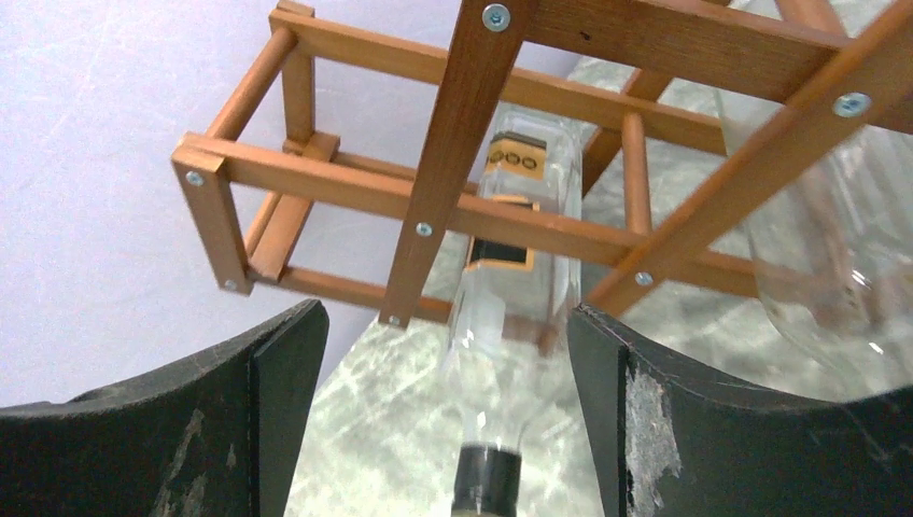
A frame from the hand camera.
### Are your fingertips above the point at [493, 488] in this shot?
yes

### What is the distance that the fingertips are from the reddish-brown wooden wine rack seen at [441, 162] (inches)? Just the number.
2.4

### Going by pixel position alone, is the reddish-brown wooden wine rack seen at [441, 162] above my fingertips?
yes

